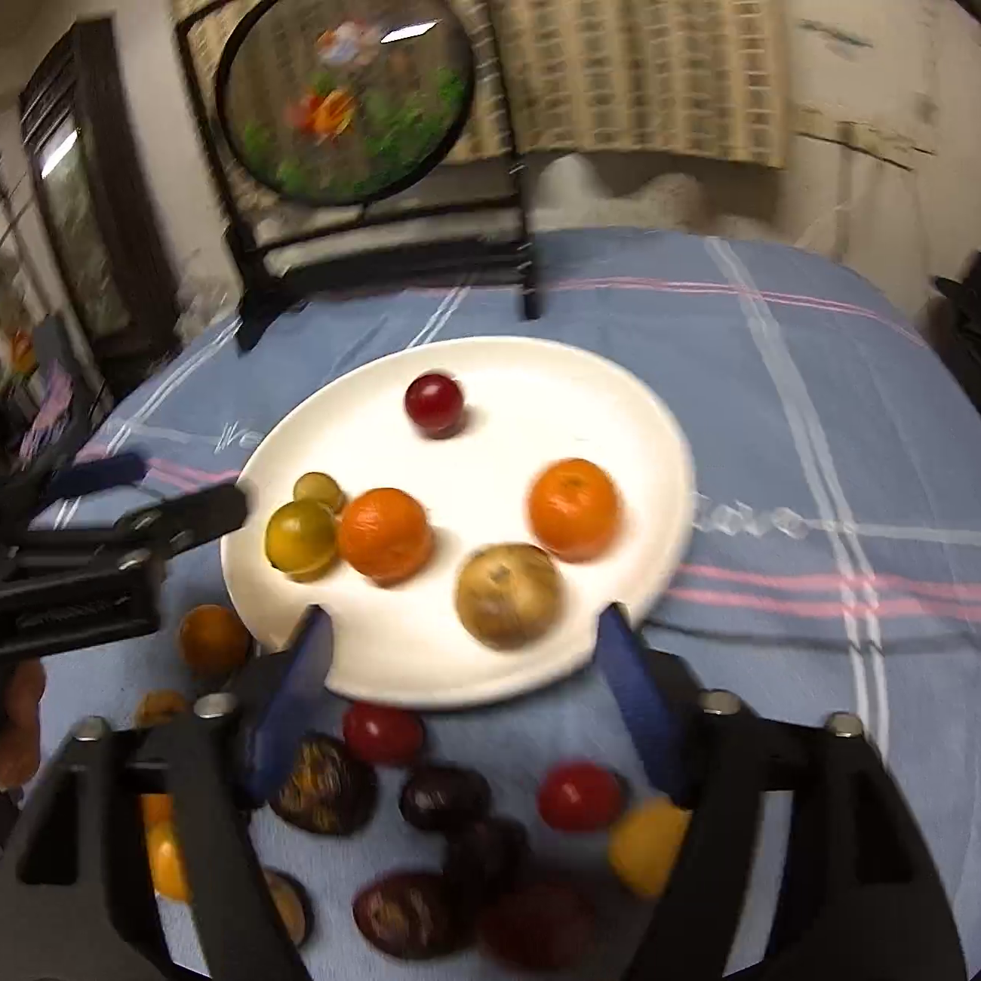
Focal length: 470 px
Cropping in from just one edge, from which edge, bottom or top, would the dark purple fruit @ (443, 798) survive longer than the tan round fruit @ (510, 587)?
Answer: Top.
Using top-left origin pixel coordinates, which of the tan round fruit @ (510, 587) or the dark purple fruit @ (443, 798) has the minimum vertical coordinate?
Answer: The tan round fruit.
